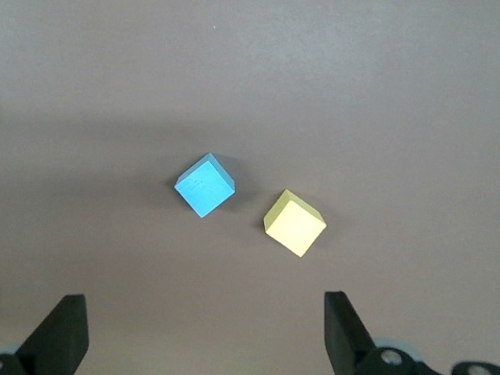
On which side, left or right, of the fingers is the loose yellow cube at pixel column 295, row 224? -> Right.
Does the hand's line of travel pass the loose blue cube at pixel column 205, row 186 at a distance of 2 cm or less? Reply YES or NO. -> NO.
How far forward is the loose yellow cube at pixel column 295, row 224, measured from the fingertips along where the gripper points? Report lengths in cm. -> 39.0 cm.
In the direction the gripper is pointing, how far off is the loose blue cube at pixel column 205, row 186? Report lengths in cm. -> 39.0 cm.
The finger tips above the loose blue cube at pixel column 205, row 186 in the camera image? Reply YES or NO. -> NO.
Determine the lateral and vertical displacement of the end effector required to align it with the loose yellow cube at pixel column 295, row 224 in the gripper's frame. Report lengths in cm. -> 10.2 cm right / 8.8 cm down.
